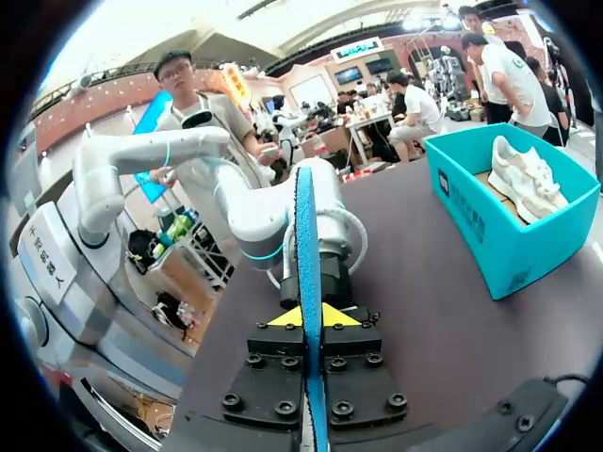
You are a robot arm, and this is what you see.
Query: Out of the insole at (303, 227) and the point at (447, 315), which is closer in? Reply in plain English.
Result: Looks like the insole at (303, 227).
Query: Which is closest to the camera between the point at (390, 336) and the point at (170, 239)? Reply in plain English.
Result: The point at (390, 336) is nearer.
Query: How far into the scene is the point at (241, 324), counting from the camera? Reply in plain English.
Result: The point at (241, 324) sits about 40.9 cm away.
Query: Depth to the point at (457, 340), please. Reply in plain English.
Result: Roughly 19.3 cm from the viewpoint.
